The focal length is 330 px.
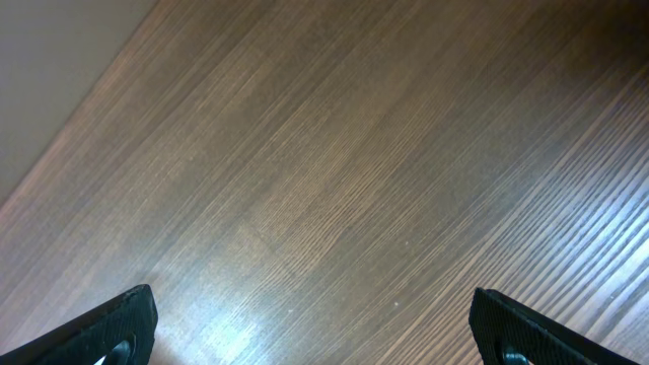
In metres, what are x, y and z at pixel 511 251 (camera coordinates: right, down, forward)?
(0.200, 0.074, 0.344)

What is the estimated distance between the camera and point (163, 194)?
41.7 centimetres

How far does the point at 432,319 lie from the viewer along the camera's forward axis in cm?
35.2

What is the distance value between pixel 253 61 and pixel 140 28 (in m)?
0.171

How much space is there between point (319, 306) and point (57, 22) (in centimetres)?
41.9

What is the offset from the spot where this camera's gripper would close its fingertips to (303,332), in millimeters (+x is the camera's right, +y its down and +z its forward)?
(-20, 137, 279)

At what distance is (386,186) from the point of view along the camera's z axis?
0.371m

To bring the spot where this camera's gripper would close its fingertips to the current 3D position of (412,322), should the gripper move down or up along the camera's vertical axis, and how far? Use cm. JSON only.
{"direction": "down", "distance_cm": 11.9}

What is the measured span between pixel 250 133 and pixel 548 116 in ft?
1.094

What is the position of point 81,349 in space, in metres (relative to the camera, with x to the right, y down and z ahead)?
(-0.048, 0.034, 0.065)

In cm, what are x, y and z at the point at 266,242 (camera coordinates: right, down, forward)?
(-6.5, 7.3, 38.9)

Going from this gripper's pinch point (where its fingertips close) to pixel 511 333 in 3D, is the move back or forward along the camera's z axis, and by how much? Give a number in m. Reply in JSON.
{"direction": "back", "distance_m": 0.018}

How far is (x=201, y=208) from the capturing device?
40.7 cm

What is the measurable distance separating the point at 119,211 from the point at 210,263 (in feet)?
0.474

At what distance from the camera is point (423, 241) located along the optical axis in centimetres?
36.0

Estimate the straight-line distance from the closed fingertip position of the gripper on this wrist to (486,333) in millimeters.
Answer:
45

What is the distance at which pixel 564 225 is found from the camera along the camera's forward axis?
33.7 cm

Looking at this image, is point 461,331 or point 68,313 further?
point 68,313

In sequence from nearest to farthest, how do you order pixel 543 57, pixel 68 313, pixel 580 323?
pixel 580 323
pixel 543 57
pixel 68 313

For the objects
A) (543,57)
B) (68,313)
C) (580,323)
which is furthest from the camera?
(68,313)

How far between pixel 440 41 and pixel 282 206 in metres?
0.264

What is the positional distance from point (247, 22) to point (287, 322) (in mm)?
371

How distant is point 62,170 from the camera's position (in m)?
0.444

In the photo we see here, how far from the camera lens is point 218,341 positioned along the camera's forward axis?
389mm

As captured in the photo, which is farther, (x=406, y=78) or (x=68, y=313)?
(x=68, y=313)

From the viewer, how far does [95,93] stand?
0.445m
